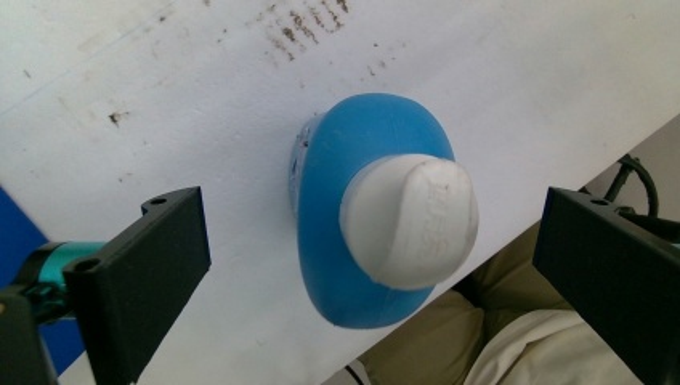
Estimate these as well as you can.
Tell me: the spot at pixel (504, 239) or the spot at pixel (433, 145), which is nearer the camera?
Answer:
the spot at pixel (433, 145)
